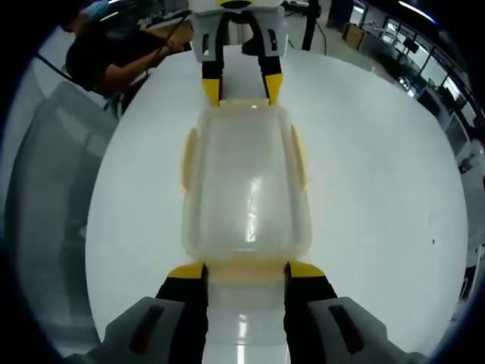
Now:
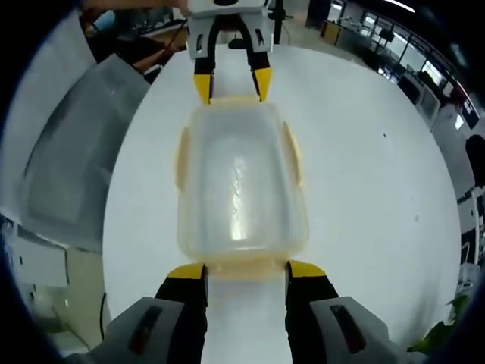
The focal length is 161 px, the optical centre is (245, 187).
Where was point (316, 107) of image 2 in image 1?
[379, 218]
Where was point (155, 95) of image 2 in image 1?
[117, 155]
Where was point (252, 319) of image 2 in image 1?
out of view
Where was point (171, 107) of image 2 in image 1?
[133, 199]
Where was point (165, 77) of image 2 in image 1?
[137, 109]
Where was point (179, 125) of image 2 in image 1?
[147, 255]
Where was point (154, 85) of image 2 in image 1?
[121, 125]
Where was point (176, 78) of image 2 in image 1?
[150, 115]
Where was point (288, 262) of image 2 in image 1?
on the gripper
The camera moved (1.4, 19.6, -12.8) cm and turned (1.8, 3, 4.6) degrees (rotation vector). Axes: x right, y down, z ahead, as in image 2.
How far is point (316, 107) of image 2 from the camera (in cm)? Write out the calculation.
Same point in image 1: (379, 218)
Lens distortion: too large to triangulate
Depth by eye: about 28.1 cm
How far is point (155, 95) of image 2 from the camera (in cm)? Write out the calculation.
Same point in image 1: (117, 155)
Lens distortion: too large to triangulate
Depth by eye: about 30.1 cm
